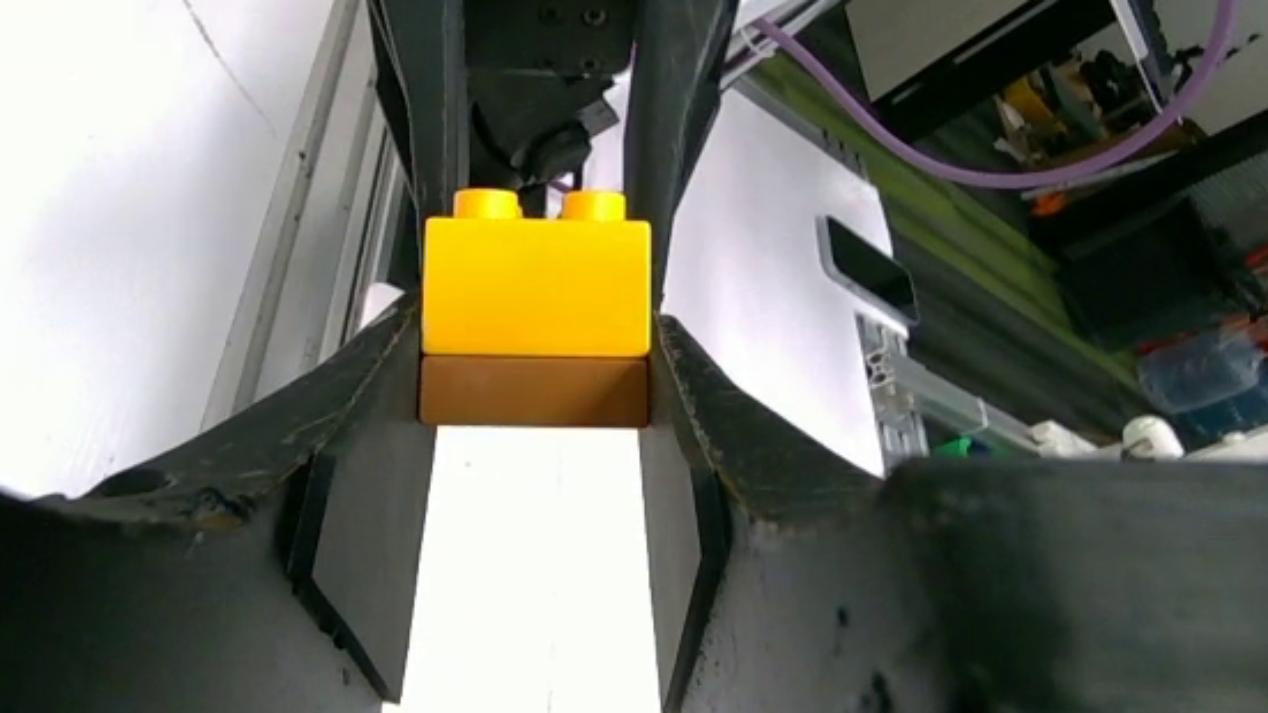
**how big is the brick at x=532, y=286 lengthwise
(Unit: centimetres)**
3.3 cm

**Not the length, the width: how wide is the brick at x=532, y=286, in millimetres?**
20 mm

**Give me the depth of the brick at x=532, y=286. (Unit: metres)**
0.132 m

